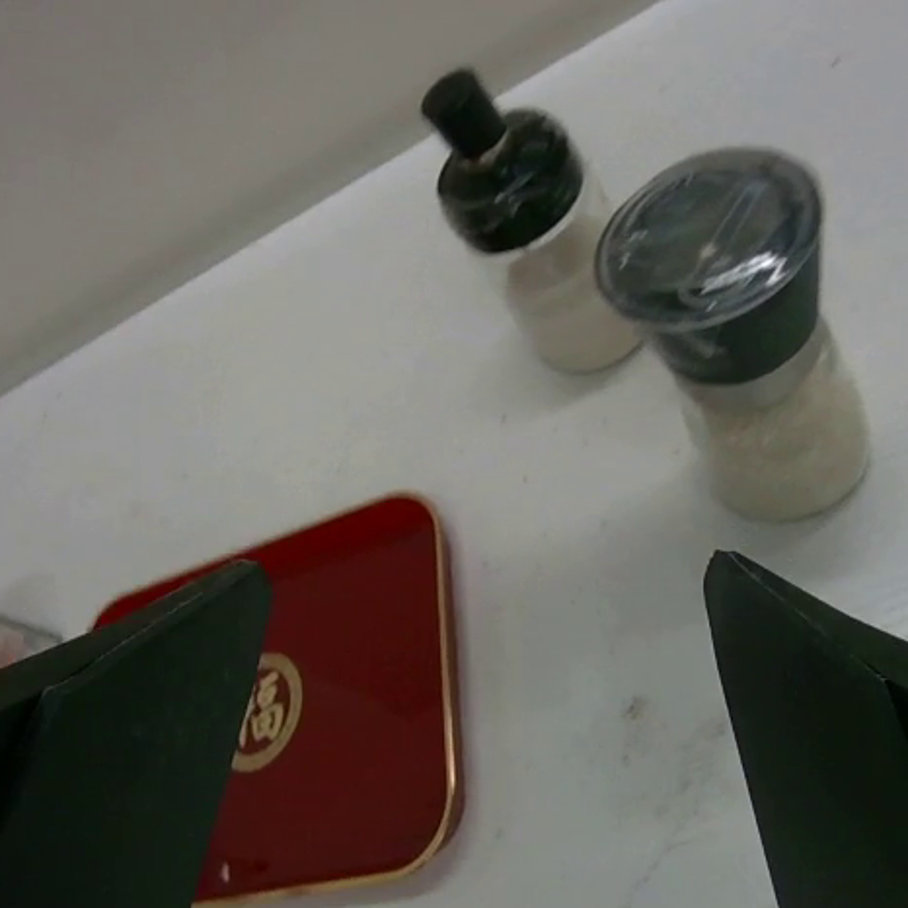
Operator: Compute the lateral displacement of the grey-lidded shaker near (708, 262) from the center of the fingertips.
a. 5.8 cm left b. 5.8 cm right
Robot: b
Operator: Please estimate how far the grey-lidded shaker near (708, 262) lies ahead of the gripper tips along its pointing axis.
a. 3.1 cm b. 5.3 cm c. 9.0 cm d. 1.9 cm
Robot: c
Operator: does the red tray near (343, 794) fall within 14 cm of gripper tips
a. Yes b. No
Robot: b
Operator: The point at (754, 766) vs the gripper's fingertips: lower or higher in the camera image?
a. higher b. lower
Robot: b
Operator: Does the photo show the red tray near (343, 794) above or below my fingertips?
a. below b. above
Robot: a
